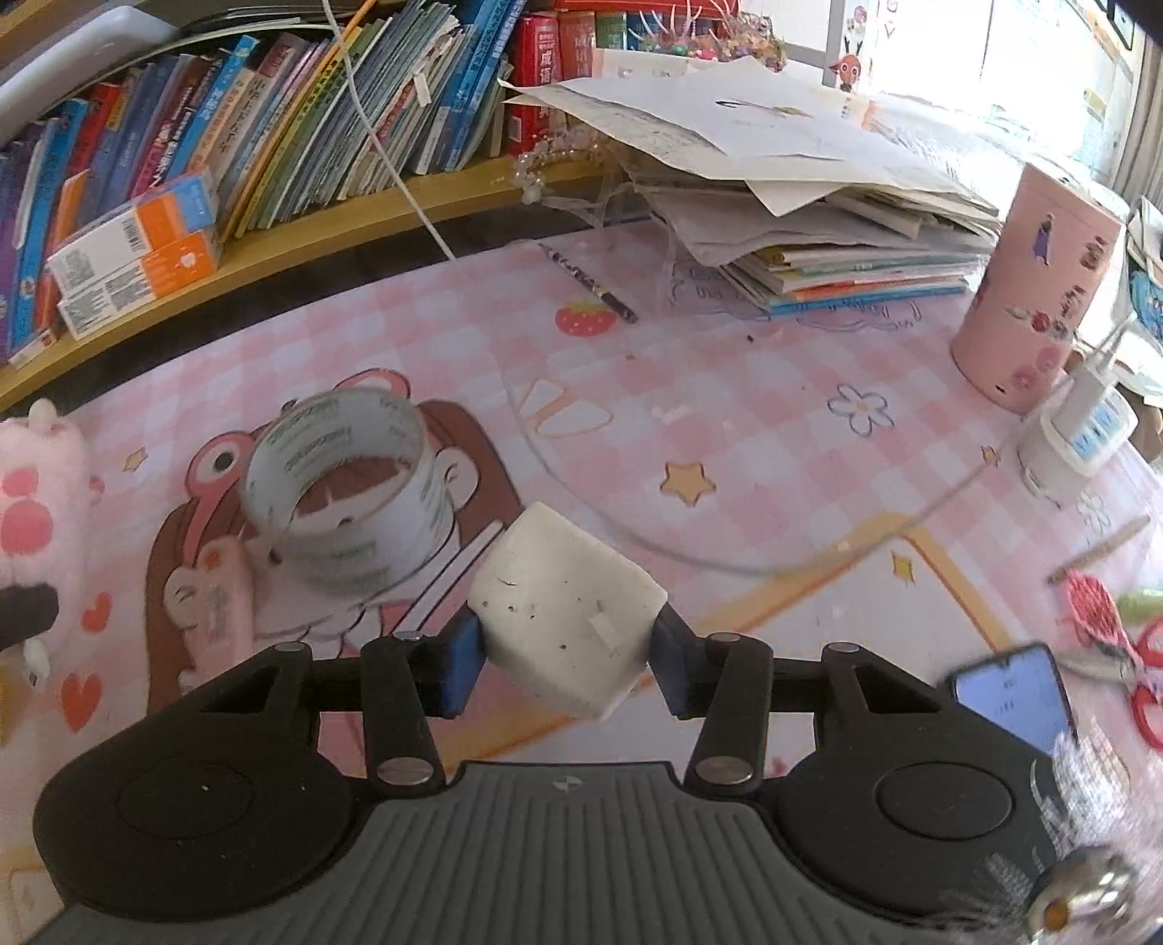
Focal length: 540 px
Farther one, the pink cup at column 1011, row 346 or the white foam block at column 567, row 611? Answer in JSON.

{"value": "pink cup"}

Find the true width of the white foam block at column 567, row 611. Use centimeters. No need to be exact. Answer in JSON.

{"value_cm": 5}

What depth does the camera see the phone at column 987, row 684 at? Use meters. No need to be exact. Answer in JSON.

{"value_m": 0.16}

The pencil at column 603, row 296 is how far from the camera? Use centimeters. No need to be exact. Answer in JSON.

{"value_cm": 34}

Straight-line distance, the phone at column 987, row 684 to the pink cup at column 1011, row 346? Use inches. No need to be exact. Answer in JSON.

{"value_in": 9}

